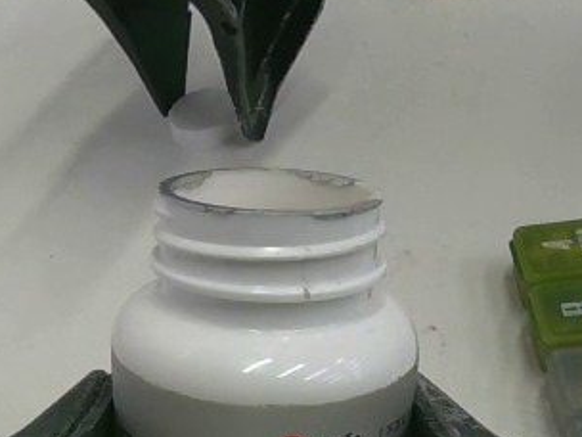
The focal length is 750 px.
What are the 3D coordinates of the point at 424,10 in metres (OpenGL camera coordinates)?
(0.080, 0.124, -0.472)

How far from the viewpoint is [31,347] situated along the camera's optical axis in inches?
12.77

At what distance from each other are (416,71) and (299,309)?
1.123 ft

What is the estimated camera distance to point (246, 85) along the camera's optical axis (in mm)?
371

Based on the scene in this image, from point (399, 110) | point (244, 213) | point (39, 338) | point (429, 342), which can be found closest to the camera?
point (244, 213)

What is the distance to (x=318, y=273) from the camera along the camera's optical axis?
0.345 feet

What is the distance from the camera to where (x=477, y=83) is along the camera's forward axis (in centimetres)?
41.3

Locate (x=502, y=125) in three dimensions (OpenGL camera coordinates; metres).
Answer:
(0.105, 0.045, -0.386)

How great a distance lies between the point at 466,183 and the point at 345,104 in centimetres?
9.0

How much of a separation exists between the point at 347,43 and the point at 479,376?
0.798 feet

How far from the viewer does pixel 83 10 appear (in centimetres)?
54.1

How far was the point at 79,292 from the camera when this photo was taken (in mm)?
344

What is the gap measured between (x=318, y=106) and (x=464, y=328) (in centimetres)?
16.7

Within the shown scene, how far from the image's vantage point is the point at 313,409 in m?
0.103

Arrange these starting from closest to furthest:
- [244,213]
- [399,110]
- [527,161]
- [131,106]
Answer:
[244,213]
[527,161]
[399,110]
[131,106]

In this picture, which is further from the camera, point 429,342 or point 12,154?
point 12,154

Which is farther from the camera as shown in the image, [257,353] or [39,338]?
[39,338]

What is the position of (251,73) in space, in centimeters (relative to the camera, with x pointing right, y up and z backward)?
(-1.9, 6.9, -37.1)

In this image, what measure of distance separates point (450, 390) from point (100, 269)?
0.567ft

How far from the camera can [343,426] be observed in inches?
4.15

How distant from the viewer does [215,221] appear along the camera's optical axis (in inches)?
4.04

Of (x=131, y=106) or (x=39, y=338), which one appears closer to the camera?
(x=39, y=338)

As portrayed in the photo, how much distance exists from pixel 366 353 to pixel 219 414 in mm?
23
